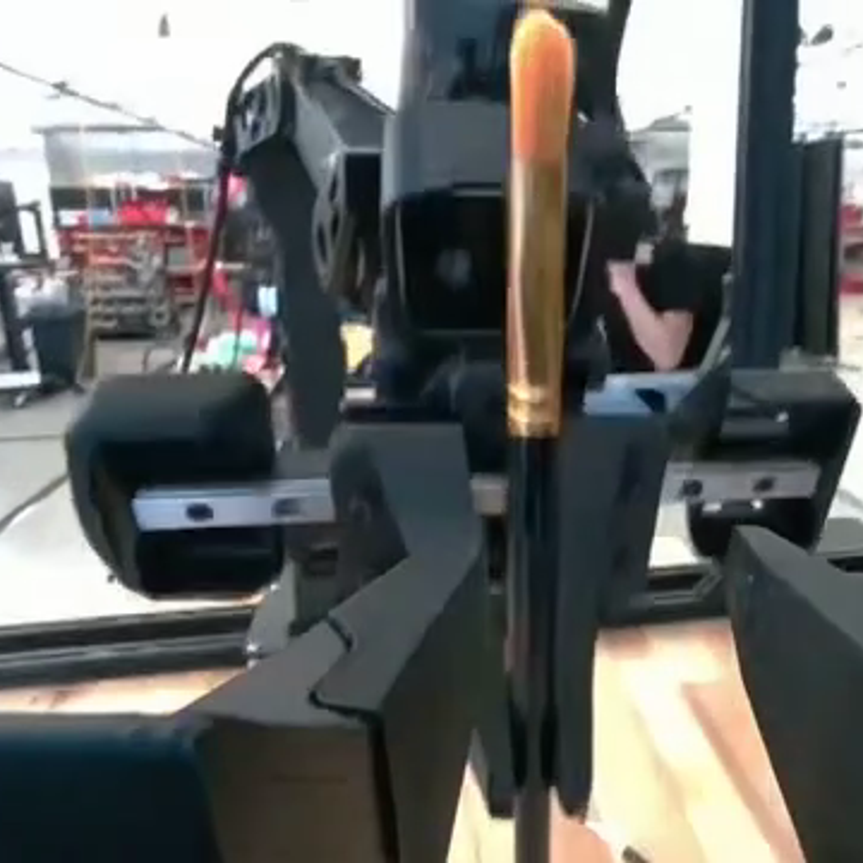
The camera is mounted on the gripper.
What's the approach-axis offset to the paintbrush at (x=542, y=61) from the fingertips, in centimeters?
1.6

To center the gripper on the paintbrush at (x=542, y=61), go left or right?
left

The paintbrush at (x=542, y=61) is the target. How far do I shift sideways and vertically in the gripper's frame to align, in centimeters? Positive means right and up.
[-1.0, 6.7]

